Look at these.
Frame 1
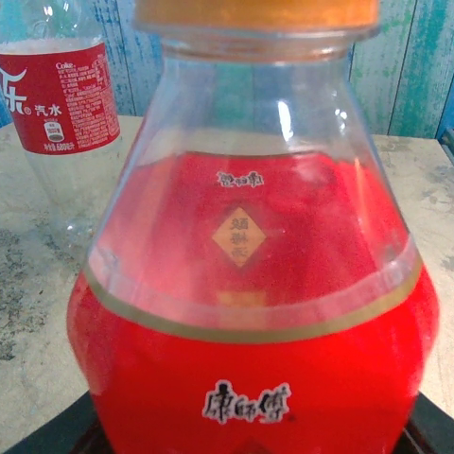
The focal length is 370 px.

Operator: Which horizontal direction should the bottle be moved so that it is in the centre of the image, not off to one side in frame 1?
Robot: right
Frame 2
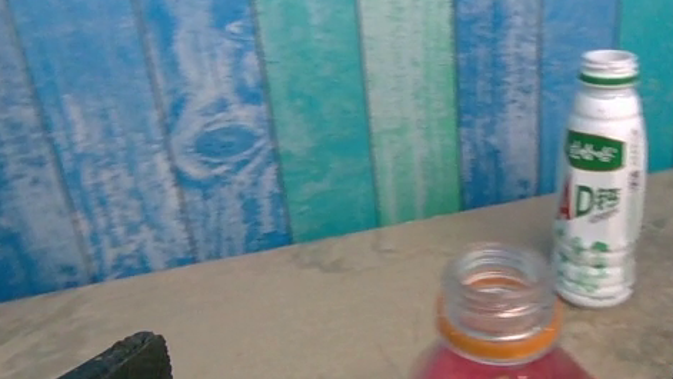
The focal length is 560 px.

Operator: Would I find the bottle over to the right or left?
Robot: right
